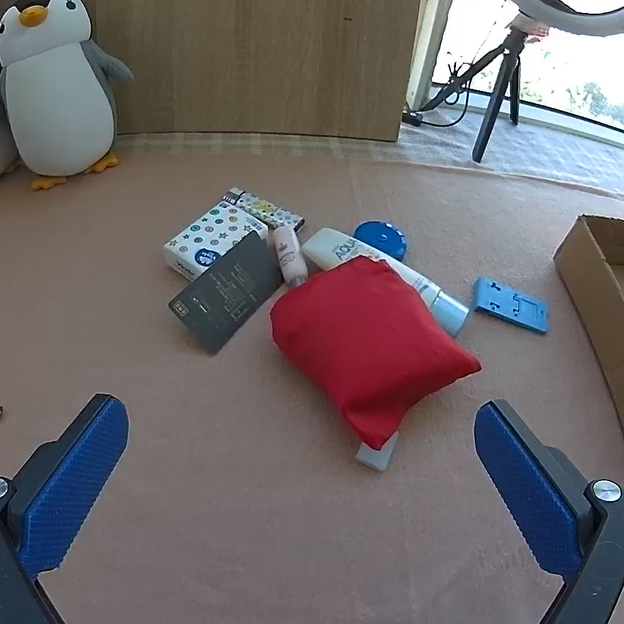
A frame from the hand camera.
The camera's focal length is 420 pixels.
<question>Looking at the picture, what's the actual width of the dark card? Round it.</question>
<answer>2in</answer>
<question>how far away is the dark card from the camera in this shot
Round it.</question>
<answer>12in</answer>
